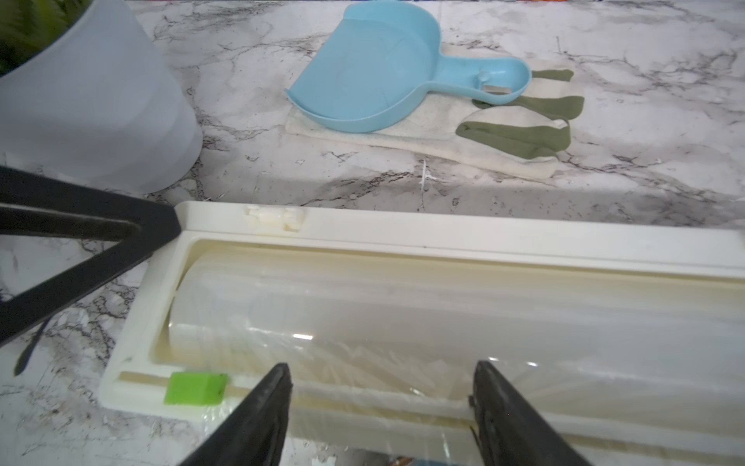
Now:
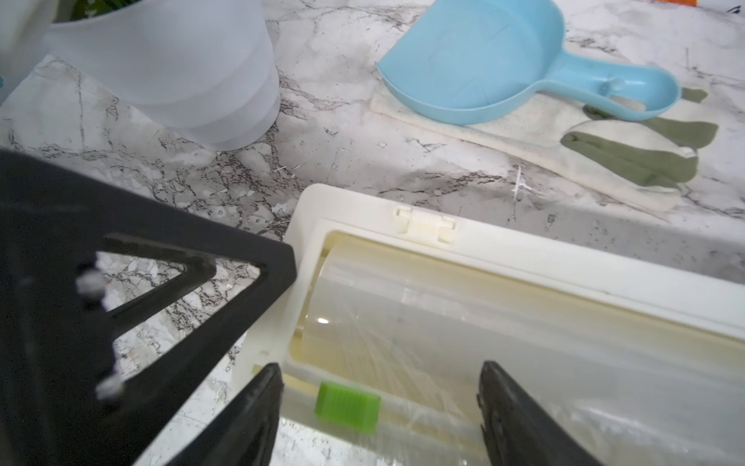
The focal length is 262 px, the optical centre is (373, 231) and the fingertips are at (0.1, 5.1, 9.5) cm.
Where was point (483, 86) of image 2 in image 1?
[385, 95]
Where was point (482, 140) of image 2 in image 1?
[386, 142]
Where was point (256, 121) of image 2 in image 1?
[175, 159]
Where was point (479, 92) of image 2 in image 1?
[381, 101]
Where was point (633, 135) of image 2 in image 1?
[515, 117]
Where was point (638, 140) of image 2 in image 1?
[519, 120]
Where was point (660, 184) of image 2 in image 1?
[542, 154]
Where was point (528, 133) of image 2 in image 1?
[428, 129]
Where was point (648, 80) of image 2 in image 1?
[507, 68]
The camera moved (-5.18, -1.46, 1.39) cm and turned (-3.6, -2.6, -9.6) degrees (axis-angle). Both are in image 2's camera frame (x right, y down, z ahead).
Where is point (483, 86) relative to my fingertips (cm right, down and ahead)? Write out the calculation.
Match in image 1: (385, 95)
Lens distortion: small
Without the rotation = (385, 95) rotated by (3.6, 2.6, 9.6) degrees = (422, 78)
Disparity in x = 422 - 483 = -61 px
Pixels from centre = 422 - 373 = 49 px
Depth = (focal length · move right - pixels from centre · move ahead) / disparity = (262 · (-5.18) - 49 · 1.39) / (-61) = (-1357.16 - 68.11) / (-61) = -1425.27 / (-61) = 23.4 cm
Right of the camera ≈ 9.8 cm
Down from the camera ≈ -12.1 cm
From the fingertips = (right, down, depth) - fingertips = (9.8, -12.1, 23.4) - (0.1, 5.1, 9.5) = (9.7, -17.2, 13.9) cm
Between the fingers? no
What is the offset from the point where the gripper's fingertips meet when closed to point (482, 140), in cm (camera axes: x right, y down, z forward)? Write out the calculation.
Match in image 1: (386, 142)
Lens distortion: small
Without the rotation = (386, 142) rotated by (3.6, 2.6, 9.6) degrees = (415, 127)
Disparity in x = 415 - 482 = -67 px
Pixels from centre = 415 - 373 = 42 px
Depth = (focal length · move right - pixels from centre · move ahead) / disparity = (262 · (-5.18) - 42 · 1.39) / (-67) = (-1357.16 - 58.38) / (-67) = -1415.54 / (-67) = 21.1 cm
Right of the camera ≈ 8.8 cm
Down from the camera ≈ -6.9 cm
From the fingertips = (right, down, depth) - fingertips = (8.8, -6.9, 21.1) - (0.1, 5.1, 9.5) = (8.7, -12.0, 11.6) cm
Between the fingers? no
